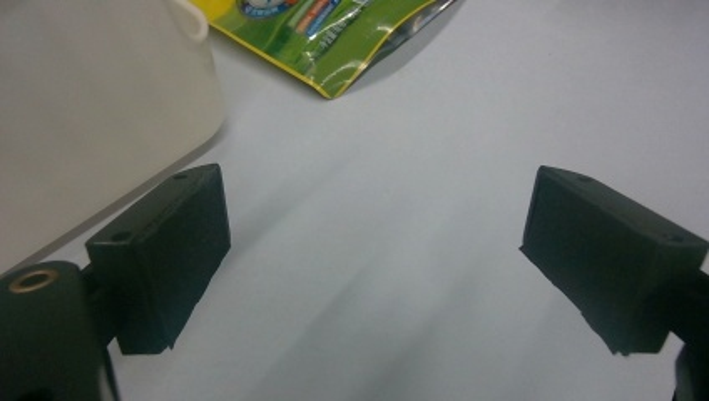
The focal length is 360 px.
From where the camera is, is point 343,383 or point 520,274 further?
point 520,274

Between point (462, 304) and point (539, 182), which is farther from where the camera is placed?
point (462, 304)

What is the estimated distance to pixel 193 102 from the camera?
5.75 inches

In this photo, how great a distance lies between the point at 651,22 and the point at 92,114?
32.5 cm

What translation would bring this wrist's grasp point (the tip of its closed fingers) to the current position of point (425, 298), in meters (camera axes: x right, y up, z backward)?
(0.022, -0.041, -0.028)

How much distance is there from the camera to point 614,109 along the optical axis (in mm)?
195

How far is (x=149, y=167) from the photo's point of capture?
0.15m

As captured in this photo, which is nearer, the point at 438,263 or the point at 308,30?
the point at 438,263

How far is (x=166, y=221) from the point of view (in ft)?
0.23

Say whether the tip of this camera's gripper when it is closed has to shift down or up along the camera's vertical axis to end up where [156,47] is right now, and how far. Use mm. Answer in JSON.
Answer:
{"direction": "up", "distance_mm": 46}

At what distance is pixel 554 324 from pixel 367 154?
0.342 ft

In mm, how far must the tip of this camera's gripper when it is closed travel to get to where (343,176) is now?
60

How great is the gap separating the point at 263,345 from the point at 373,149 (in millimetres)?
99

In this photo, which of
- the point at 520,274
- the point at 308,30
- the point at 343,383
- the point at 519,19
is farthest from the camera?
the point at 519,19

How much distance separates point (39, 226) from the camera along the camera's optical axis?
131mm

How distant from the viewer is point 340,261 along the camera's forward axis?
0.470 feet

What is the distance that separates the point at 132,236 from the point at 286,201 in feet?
0.32

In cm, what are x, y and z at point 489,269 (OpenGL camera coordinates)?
(5.3, -2.7, -14.2)

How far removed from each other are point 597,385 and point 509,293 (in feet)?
0.13

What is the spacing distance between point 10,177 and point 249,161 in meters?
0.08

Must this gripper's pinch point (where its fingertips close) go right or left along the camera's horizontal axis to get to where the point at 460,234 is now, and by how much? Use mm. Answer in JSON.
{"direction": "right", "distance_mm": 39}

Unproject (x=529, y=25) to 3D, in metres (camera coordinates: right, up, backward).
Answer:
(0.115, 0.115, -0.238)

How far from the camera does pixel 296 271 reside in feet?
0.46

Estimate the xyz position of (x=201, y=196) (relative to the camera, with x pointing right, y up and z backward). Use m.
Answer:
(-0.035, 0.001, -0.084)

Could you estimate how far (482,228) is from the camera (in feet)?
0.50

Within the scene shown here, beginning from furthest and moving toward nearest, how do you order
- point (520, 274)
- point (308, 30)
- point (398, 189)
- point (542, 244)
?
point (308, 30)
point (398, 189)
point (520, 274)
point (542, 244)

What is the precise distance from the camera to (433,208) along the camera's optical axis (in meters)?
0.16
